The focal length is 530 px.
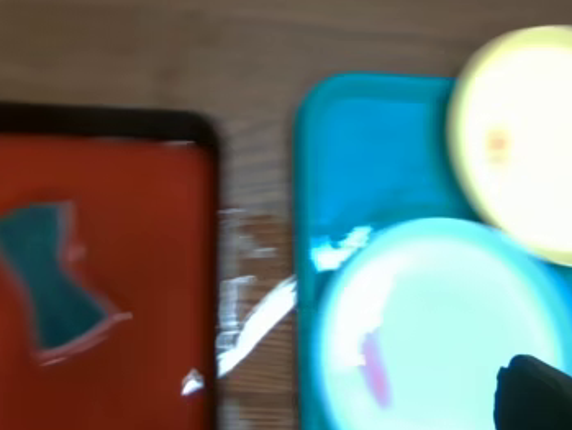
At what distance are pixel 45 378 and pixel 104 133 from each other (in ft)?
0.53

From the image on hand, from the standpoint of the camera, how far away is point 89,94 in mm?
372

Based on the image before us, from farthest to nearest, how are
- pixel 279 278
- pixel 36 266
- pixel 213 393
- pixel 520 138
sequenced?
pixel 520 138, pixel 279 278, pixel 213 393, pixel 36 266

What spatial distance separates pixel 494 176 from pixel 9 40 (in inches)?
14.73

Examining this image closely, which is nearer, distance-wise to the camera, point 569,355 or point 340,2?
point 569,355

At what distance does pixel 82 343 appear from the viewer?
1.070ft

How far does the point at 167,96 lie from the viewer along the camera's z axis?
15.11 inches

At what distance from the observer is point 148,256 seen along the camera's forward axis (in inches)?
13.74

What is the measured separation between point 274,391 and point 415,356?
9.9 centimetres

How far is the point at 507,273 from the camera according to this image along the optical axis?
39.8 centimetres

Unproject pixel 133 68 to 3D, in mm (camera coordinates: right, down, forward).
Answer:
(-114, -109, 384)

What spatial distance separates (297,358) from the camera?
0.36 m

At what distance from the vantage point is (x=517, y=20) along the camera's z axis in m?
0.47

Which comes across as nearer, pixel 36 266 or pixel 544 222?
pixel 36 266

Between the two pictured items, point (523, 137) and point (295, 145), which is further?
point (523, 137)

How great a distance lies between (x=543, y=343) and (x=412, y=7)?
11.05 inches

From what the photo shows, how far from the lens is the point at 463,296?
0.39m

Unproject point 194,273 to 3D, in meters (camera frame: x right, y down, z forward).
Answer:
(-0.062, 0.038, 0.353)

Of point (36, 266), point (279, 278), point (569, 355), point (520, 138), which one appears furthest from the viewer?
point (520, 138)

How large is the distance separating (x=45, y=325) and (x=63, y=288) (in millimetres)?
26

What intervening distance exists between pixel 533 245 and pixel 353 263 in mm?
137

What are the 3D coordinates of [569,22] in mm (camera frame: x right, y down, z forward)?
(249, -170, 480)

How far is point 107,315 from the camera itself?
333mm
